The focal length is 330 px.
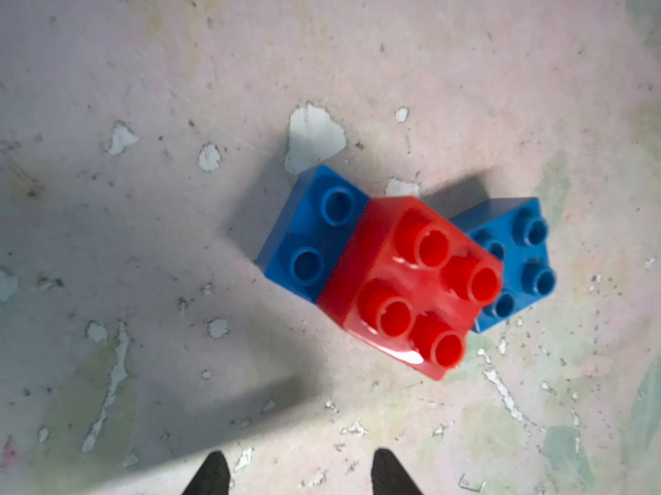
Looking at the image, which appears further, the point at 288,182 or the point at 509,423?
the point at 509,423

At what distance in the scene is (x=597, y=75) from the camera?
13.3 cm

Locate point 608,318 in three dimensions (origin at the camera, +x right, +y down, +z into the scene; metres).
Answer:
(0.119, 0.029, 0.154)

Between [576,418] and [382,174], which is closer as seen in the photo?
[382,174]

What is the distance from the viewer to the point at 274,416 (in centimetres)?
10.7

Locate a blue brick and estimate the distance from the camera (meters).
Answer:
(312, 237), 0.085 meters

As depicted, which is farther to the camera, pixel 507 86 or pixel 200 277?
pixel 507 86

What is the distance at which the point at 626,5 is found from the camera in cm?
13.3

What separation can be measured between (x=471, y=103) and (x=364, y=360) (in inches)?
3.50

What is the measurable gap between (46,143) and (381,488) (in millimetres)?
116

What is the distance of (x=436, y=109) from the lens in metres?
0.113

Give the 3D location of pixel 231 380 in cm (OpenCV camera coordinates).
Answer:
(-3.2, 4.0, 10.1)

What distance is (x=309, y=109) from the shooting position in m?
0.099

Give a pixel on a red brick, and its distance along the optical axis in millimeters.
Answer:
[409,284], 77 millimeters

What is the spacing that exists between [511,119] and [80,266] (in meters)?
0.143

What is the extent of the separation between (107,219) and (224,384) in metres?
0.057

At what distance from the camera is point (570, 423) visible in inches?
6.18

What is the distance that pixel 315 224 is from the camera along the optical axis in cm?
8.5

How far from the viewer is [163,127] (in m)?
0.086
